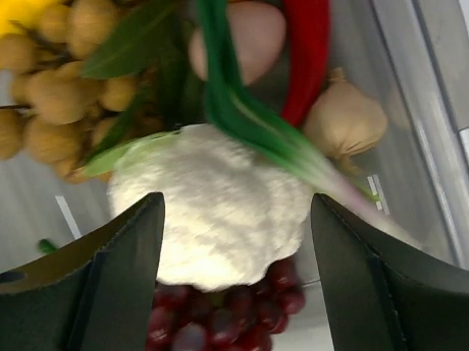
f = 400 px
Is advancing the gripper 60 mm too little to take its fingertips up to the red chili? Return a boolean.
True
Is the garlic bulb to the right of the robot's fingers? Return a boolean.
True
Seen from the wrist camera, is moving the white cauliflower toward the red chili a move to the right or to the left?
right
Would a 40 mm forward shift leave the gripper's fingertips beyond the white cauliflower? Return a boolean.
True
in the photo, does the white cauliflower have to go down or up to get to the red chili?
up
